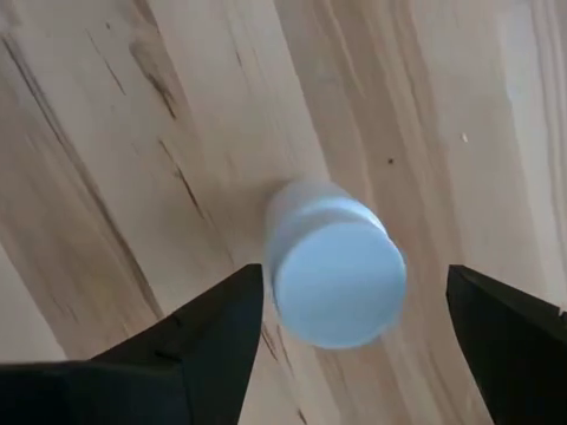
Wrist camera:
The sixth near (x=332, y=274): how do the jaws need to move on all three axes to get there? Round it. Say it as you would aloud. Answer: Left: one centimetre, up: one centimetre, back: one centimetre.
